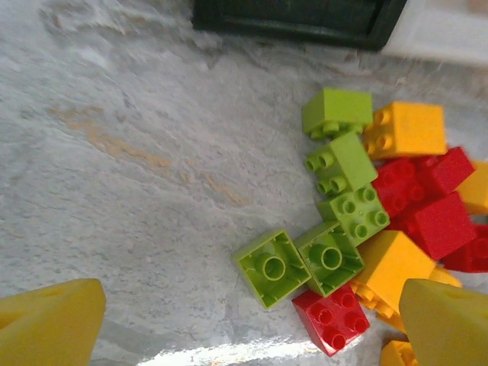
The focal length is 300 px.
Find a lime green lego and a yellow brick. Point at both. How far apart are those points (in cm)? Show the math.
Lime green lego: pixel (270, 262), depth ≈ 17.2 cm
Yellow brick: pixel (406, 129), depth ≈ 18.3 cm
Offset in the image plane ≈ 11.5 cm
Depth offset = 18.3 − 17.2 = 1.1 cm
Straight-line distance = √(offset in the image plane² + depth offset²) = √(11.5² + 1.1²) = 11.6 cm
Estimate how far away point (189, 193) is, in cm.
17.8
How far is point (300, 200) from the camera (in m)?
0.194
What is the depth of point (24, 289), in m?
0.152
